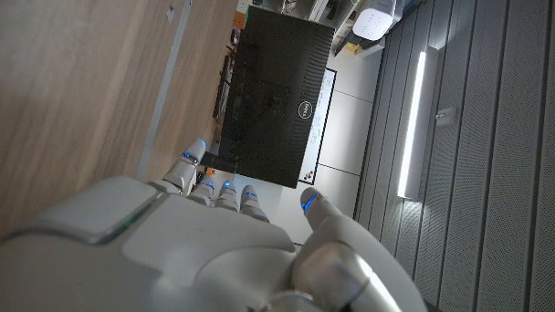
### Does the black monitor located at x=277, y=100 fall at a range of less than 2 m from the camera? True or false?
true

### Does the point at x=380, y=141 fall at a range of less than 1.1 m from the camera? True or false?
false

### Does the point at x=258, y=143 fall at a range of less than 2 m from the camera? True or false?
true

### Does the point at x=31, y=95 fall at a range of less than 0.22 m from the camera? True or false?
true

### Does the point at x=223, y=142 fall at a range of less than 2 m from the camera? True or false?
true

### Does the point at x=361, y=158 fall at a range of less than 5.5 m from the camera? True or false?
true

